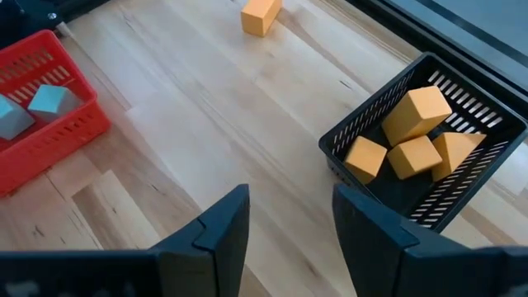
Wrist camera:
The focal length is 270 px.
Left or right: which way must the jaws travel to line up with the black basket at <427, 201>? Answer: right
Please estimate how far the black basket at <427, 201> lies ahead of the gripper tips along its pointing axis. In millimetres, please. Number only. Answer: 121
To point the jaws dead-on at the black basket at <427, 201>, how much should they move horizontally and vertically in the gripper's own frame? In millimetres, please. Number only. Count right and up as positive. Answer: (137, -78)
